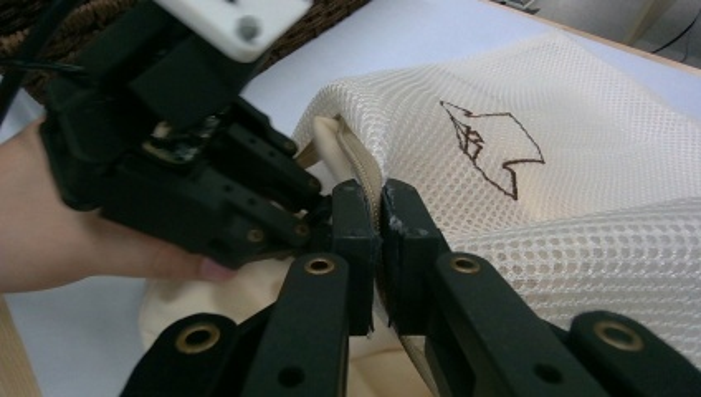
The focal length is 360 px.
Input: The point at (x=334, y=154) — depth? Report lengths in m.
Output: Looks like 0.146m.
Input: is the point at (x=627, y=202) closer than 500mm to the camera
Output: yep
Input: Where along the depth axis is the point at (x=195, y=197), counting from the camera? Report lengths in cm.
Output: 12.4cm from the camera.
